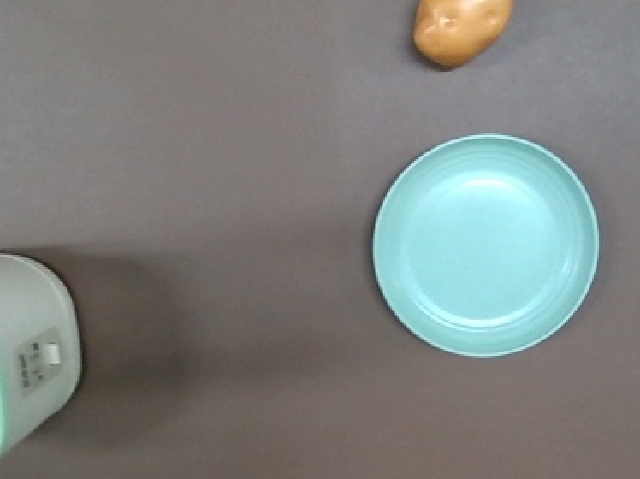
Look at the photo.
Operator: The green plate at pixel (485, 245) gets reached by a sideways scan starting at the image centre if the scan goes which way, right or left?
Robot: Right.
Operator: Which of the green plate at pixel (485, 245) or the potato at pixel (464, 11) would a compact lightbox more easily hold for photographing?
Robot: The potato.
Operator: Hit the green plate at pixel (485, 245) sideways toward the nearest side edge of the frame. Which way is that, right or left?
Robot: Right.
